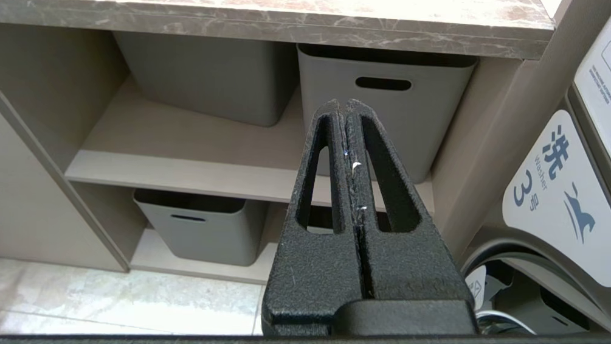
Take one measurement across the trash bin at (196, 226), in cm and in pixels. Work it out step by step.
Actual size ~ 27.0 cm
Edges: (149, 221), (260, 234)
Size in the image = sqrt((260 - 149)**2 + (234 - 221)**2) = 112 px
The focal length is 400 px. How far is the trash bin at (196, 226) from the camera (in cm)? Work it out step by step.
Distance from the camera = focal length * actual size / size in the image = 400 * 27.0 / 112 = 96.4 cm
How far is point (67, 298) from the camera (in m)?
1.052
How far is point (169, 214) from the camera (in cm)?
88.6
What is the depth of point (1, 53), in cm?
61.3
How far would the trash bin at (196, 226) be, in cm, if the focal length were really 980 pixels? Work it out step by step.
Distance from the camera = focal length * actual size / size in the image = 980 * 27.0 / 112 = 236.2 cm
